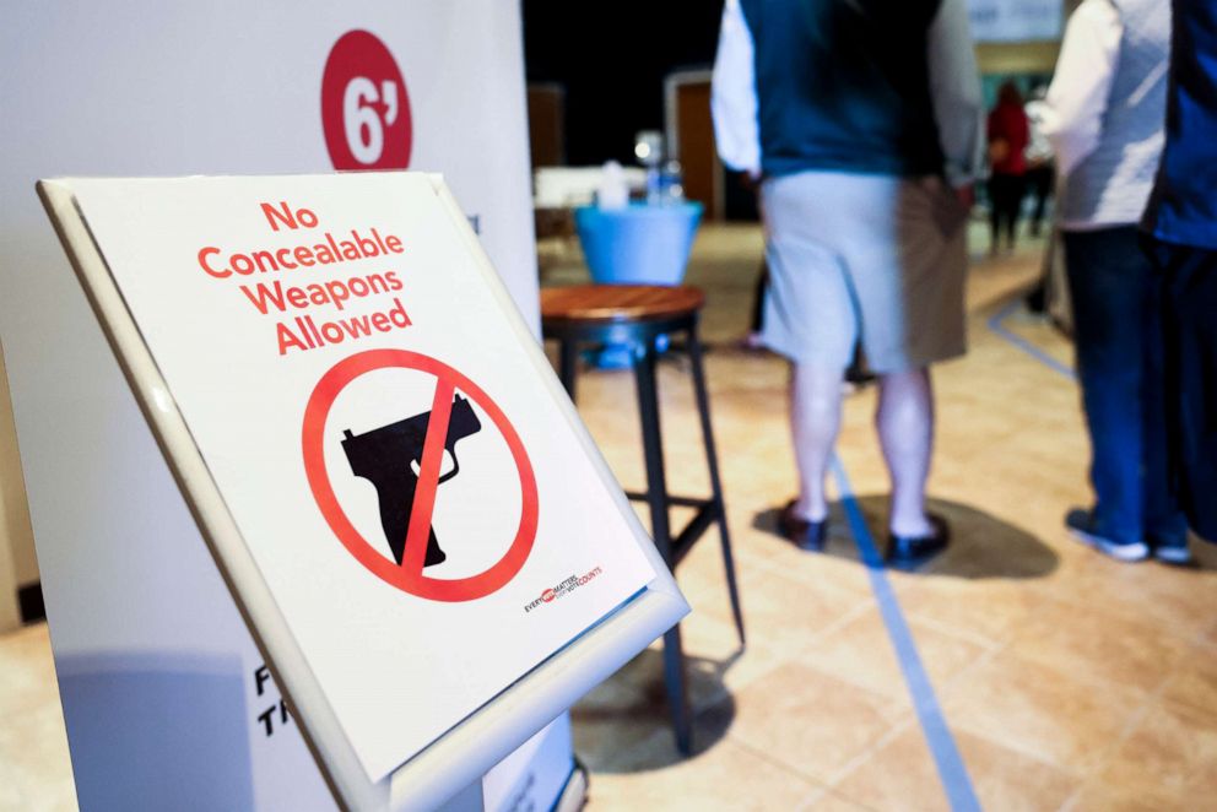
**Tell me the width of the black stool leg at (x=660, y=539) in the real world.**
0.03m.

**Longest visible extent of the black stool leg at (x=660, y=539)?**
0.77m.

